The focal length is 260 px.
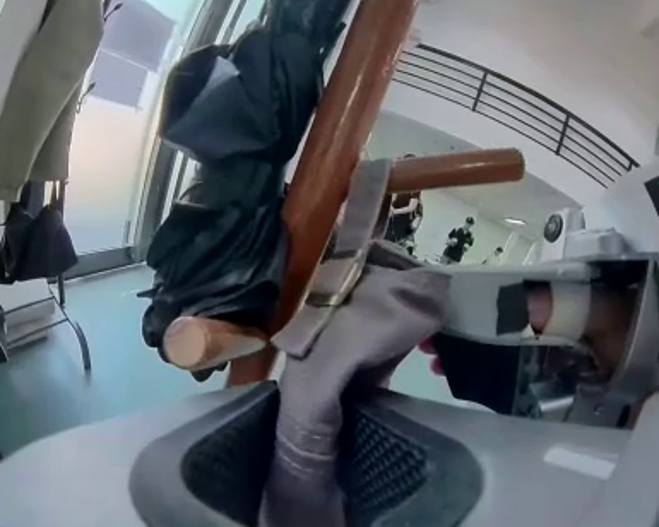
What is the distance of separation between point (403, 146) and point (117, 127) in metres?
4.958

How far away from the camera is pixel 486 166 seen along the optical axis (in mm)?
113

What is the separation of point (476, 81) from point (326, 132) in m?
4.540

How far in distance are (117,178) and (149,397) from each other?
1136mm

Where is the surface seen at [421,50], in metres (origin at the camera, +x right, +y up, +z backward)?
(1.458, 3.163, -3.155)

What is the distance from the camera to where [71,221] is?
0.920 metres

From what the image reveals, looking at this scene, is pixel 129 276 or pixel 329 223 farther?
pixel 129 276

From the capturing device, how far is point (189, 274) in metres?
0.124

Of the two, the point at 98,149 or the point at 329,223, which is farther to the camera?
the point at 98,149

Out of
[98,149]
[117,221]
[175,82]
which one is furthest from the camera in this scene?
[117,221]

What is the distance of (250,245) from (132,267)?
1806 mm

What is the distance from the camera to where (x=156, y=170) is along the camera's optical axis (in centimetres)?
126.8

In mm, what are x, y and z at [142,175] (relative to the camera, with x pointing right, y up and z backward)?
(-1079, 522, -1237)

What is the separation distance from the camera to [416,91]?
330.1 cm

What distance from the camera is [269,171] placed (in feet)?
0.408

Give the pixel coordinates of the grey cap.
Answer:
(332, 339)

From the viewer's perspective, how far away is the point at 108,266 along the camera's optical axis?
1246 mm

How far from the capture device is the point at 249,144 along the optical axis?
0.116m
